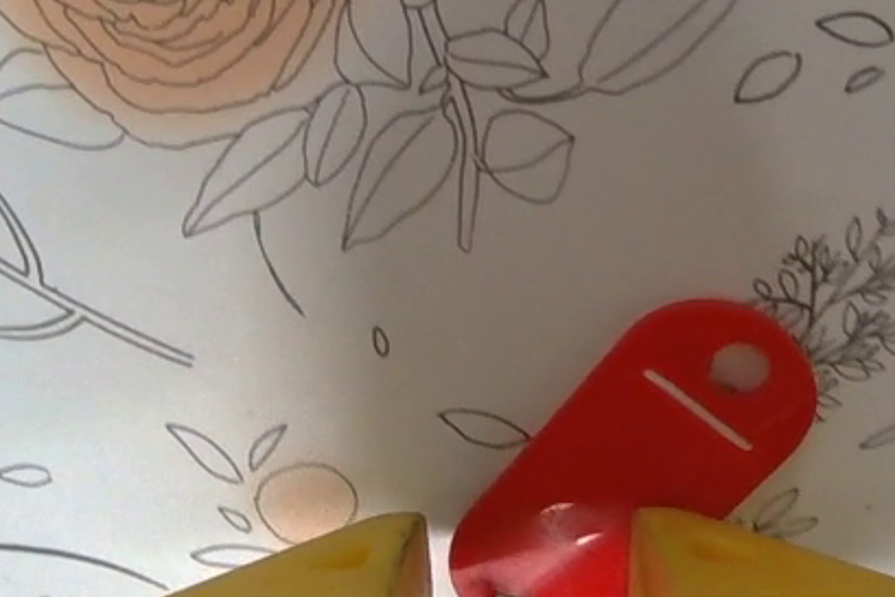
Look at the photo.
**Question:** My fingers need to get to the red tag. Left or right, up or down, forward or back, by how much each? (Unit: metres) Tell me briefly.
**Answer:** The move is 0.012 meters right, 0.014 meters up and 0.001 meters forward.

